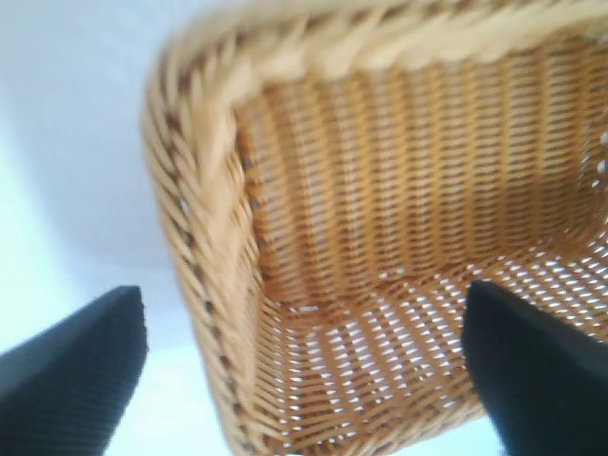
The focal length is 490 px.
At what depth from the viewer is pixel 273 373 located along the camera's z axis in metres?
0.246

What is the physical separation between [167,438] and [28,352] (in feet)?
0.856

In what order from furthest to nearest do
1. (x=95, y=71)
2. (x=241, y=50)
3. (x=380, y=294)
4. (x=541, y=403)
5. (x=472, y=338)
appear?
(x=380, y=294), (x=95, y=71), (x=241, y=50), (x=472, y=338), (x=541, y=403)

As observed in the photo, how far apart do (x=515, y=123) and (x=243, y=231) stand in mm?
161

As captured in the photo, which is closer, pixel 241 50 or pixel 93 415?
pixel 93 415

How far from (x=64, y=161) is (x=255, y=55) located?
4.94 inches

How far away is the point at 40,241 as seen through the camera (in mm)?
249

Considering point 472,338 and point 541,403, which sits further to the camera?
point 472,338

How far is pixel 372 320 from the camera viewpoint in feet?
0.964

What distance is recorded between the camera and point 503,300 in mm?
107

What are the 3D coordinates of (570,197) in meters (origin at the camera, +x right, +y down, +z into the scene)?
(0.161, -0.011, 0.307)

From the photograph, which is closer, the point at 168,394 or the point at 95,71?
the point at 95,71

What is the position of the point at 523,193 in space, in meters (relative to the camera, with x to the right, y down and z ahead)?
(0.129, -0.013, 0.297)

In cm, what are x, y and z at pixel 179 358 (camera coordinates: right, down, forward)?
(-7.9, 8.6, 29.7)

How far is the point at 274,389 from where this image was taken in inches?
9.43

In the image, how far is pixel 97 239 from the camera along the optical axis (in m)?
0.258

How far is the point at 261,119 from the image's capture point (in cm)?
23.5

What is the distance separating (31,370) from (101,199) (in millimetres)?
185

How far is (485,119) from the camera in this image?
0.267 m

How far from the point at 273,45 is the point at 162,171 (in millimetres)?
57

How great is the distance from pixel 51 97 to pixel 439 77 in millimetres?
185

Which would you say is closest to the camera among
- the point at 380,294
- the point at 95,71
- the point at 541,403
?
the point at 541,403

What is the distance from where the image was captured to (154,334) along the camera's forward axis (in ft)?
0.944
